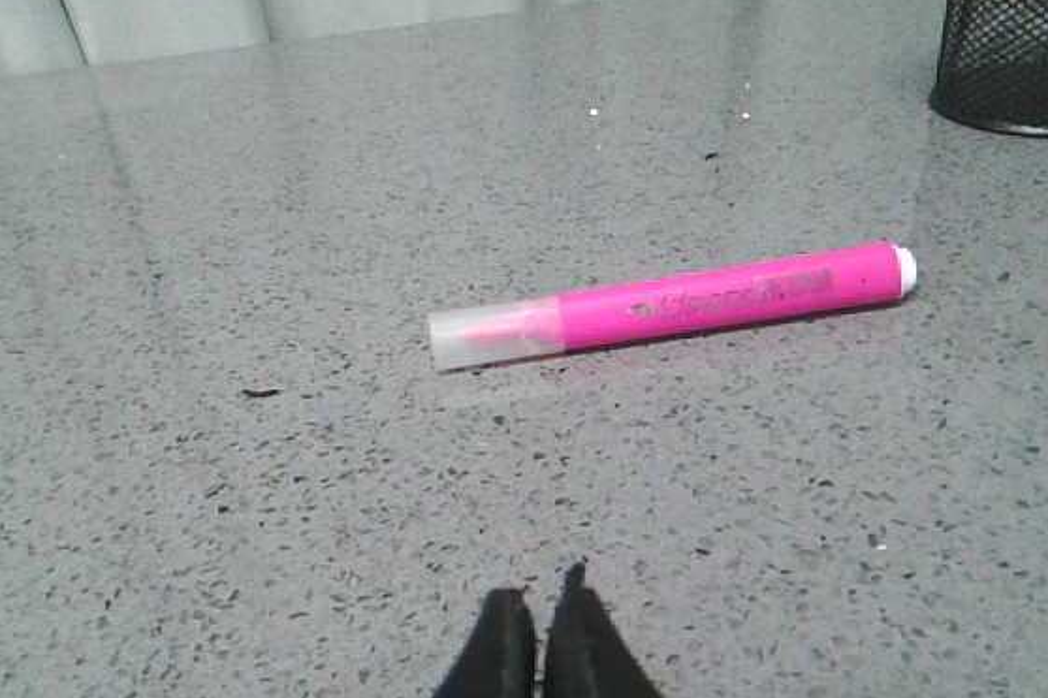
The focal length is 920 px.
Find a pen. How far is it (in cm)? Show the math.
Pixel: (875, 273)
Endpoints: (431, 343), (914, 267)
Apparent span = √((914 − 431)² + (343 − 267)²) = 489 px
Real span ≈ 13.0 cm
Depth = focal length × real span / apparent span = 920 × 13.0 / 489 = 24.5 cm
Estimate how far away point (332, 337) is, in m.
0.27
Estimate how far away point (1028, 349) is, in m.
0.23
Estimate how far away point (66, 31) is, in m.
0.53
